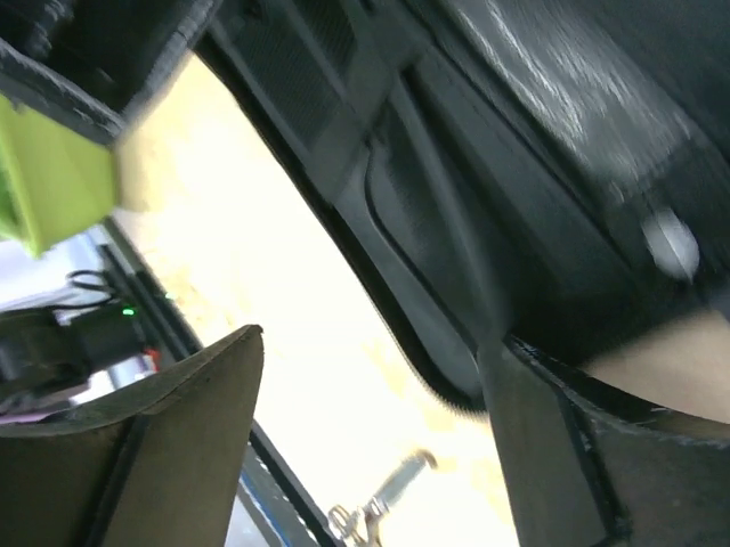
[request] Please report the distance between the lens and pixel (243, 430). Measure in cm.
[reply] 12 centimetres
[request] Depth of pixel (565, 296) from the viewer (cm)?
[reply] 13 centimetres
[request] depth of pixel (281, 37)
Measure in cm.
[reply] 17 centimetres
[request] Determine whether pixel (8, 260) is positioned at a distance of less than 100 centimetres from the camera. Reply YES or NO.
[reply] YES
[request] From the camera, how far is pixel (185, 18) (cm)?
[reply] 11 centimetres
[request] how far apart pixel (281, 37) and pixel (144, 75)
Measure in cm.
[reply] 7 centimetres
